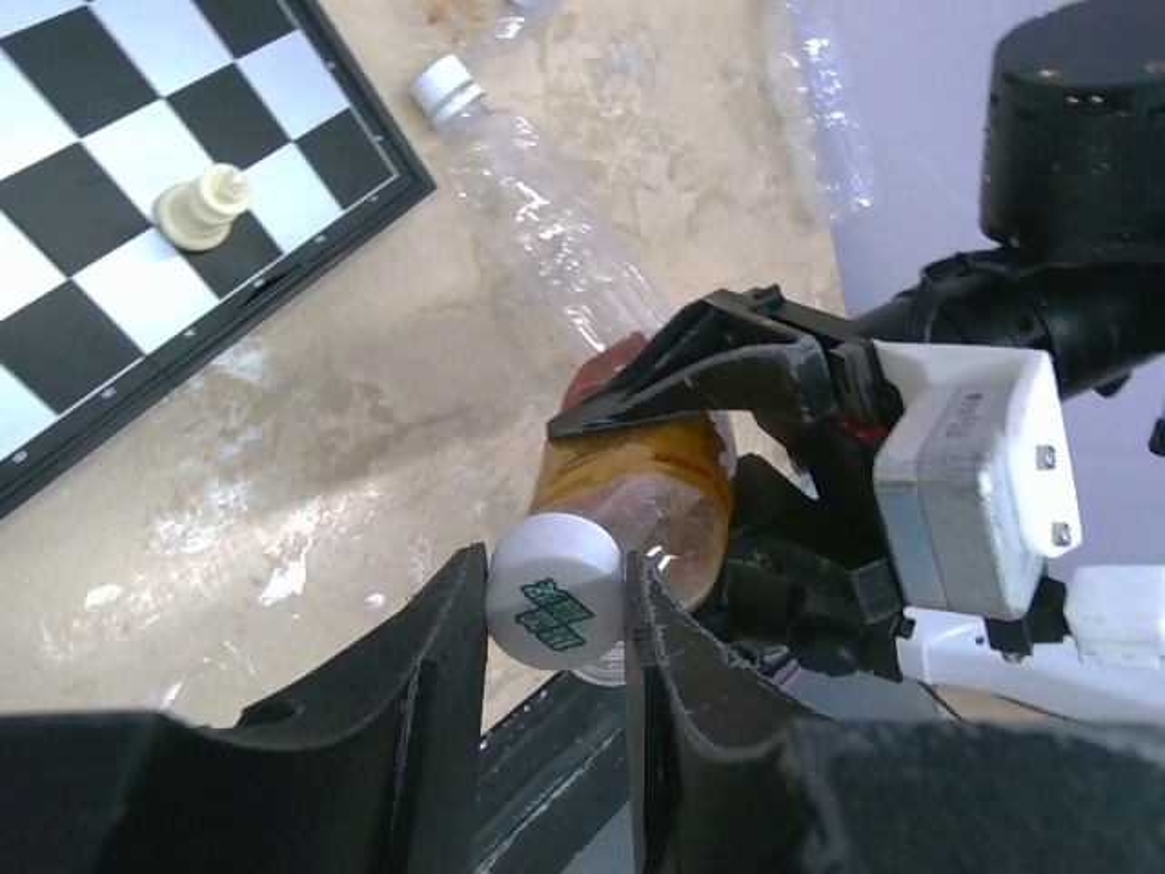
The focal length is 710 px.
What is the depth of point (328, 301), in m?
0.341
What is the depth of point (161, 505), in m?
0.295
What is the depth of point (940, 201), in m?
0.619
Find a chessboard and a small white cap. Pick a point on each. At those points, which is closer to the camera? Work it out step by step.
Chessboard: at (128, 95), depth ~ 26.6 cm
Small white cap: at (556, 572), depth ~ 13.3 cm
Compare the depths: 13.3 < 26.6
Closer to the camera: small white cap
